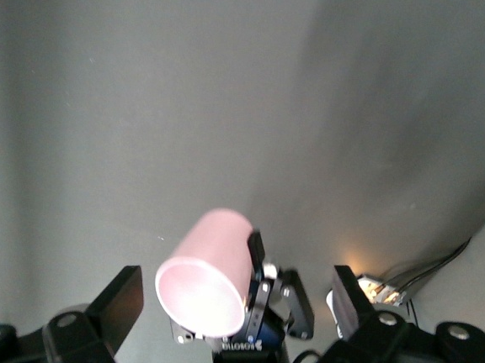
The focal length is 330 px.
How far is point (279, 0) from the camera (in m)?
0.510
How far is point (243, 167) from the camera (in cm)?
68.0
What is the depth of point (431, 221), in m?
0.779
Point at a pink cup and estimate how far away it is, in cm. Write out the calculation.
Pixel: (203, 281)
Edge pixels: (194, 332), (213, 209)
Apparent size = √((213 - 194)² + (332 - 209)²) = 124 px
True size ≈ 9.9 cm
Depth = focal length × true size / apparent size = 330 × 9.9 / 124 = 26.3 cm
